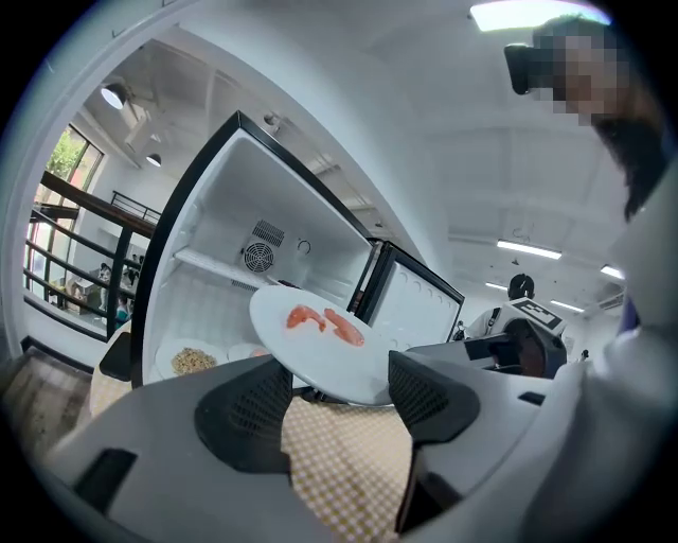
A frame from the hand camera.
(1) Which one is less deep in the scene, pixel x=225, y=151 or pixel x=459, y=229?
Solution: Pixel x=225, y=151
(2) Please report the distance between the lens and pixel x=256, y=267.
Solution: 41.5 centimeters
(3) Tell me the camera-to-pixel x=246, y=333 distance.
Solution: 42.9 centimeters
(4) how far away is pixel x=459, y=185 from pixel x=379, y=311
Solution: 347.4 centimeters
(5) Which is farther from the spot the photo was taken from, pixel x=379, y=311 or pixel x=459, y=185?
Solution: Pixel x=459, y=185
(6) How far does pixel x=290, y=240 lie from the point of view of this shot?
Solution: 47.9 centimeters
